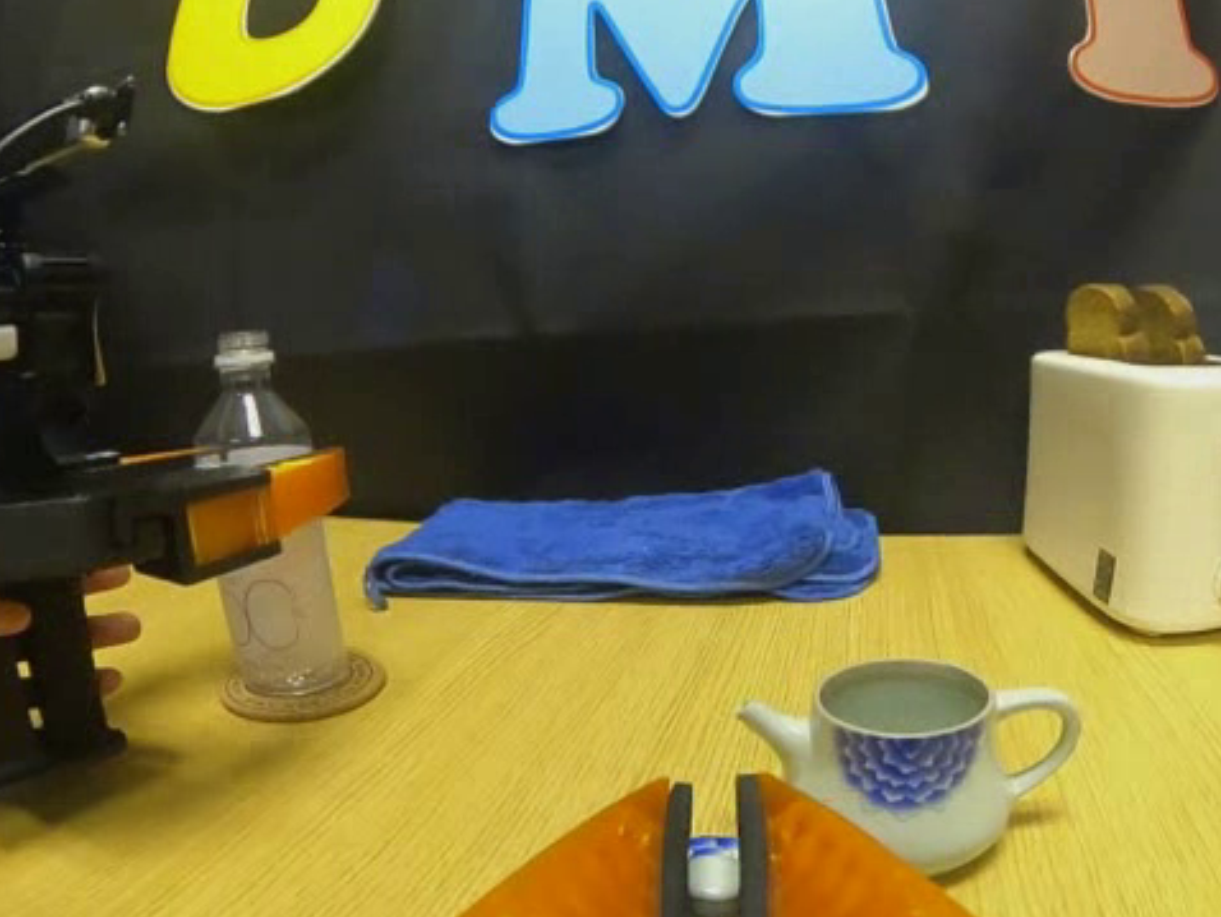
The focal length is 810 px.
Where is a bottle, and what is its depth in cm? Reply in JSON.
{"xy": [274, 588], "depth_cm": 34.2}
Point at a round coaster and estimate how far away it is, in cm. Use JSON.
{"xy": [353, 685], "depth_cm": 37.0}
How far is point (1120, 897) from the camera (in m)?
0.192
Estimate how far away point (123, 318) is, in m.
0.677
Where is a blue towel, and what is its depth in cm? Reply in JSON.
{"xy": [762, 537], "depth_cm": 54.9}
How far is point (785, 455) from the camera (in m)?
0.646
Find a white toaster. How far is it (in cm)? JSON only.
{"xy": [1171, 443], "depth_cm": 37.3}
